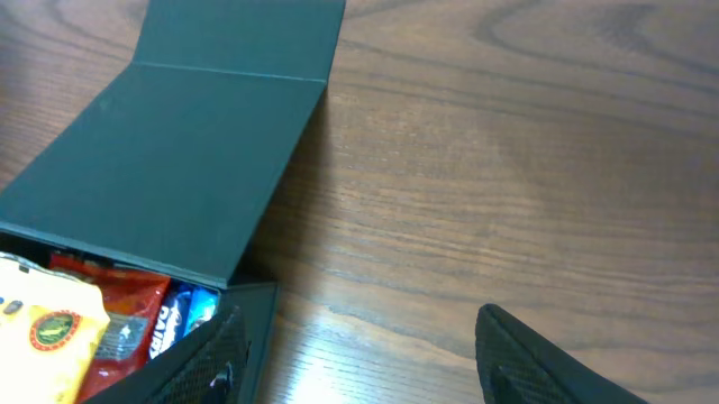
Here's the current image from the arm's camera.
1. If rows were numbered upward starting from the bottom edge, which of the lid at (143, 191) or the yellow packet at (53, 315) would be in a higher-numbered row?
The lid.
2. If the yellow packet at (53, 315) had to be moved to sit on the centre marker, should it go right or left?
Right.
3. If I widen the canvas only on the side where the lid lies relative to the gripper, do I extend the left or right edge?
Left.
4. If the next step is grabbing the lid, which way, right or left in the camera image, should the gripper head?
Left.
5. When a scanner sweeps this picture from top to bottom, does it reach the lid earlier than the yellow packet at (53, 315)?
Yes.
